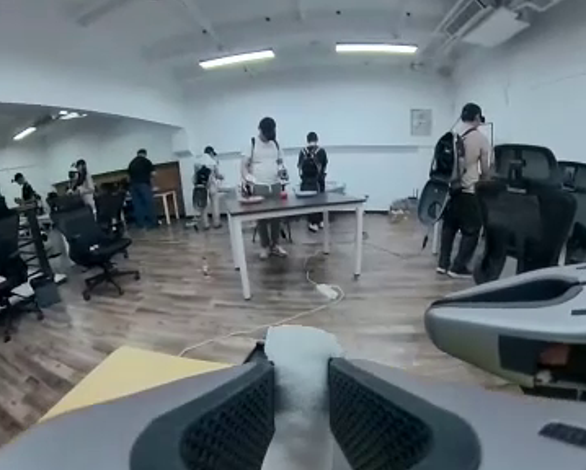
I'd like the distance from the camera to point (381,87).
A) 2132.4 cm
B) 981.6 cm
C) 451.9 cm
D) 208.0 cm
C) 451.9 cm
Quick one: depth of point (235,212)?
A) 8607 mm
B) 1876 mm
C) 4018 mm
B) 1876 mm
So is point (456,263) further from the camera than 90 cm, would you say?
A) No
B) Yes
B) Yes
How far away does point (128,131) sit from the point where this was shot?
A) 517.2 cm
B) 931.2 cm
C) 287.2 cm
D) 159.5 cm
A) 517.2 cm
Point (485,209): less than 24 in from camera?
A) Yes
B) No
B) No
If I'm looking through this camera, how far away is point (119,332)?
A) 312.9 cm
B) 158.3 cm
B) 158.3 cm
